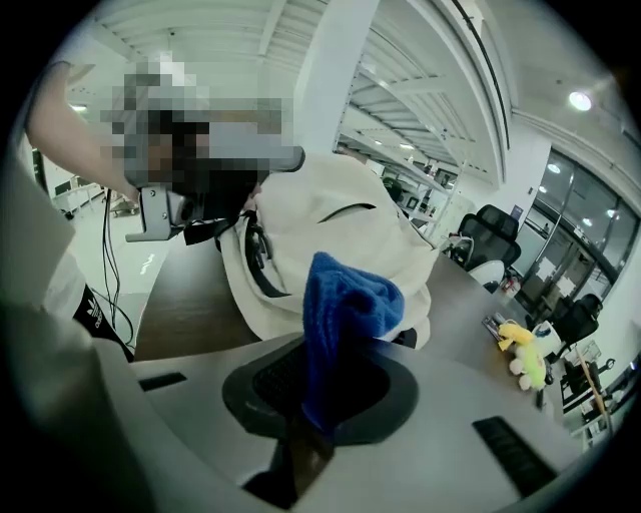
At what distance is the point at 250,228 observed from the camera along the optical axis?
192mm

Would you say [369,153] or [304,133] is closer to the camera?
[304,133]

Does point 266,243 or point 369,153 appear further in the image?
point 369,153

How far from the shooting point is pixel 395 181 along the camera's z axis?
1.365 metres

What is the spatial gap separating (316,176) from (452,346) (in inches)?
14.39

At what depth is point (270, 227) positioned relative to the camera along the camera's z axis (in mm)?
203

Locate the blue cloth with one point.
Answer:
(350, 295)

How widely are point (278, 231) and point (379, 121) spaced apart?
193.0cm

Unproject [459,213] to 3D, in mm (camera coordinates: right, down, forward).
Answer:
(4206, -1400, 3689)

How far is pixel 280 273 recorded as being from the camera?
0.541ft

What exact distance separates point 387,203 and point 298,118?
0.651 metres

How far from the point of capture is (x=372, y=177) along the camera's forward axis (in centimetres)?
29.1

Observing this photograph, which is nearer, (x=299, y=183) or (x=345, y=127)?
(x=299, y=183)

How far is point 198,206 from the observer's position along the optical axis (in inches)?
4.77

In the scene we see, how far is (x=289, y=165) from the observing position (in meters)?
0.106

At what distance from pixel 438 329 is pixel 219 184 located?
343mm

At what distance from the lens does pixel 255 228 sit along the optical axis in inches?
7.58

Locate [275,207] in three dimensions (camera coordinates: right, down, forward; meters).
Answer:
(-0.072, -0.076, 0.212)
